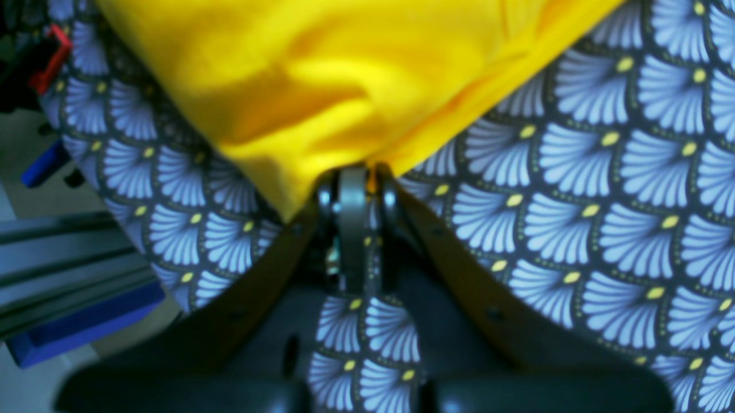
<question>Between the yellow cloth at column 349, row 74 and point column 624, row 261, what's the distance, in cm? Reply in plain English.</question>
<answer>Measured point to point, the yellow cloth at column 349, row 74 and point column 624, row 261 are 12.8cm apart.</answer>
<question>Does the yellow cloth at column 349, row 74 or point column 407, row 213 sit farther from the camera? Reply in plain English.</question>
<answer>Checking the yellow cloth at column 349, row 74 against point column 407, row 213, the farther from the camera turns out to be the yellow cloth at column 349, row 74.</answer>
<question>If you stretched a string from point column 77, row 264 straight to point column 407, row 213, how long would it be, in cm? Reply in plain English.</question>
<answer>Between point column 77, row 264 and point column 407, row 213, the distance is 26.3cm.</answer>
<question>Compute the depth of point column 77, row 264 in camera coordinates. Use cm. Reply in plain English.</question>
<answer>From the look of it, point column 77, row 264 is 22.5cm from the camera.</answer>
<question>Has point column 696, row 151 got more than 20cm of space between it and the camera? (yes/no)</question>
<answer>no</answer>
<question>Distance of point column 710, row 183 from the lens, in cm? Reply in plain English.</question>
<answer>The camera is separated from point column 710, row 183 by 11.7cm.</answer>
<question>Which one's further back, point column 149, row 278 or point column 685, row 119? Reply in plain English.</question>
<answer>In this photo, of point column 149, row 278 and point column 685, row 119, the more distant one is point column 149, row 278.</answer>
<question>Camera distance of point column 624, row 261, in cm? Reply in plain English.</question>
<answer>The camera is separated from point column 624, row 261 by 12.3cm.</answer>
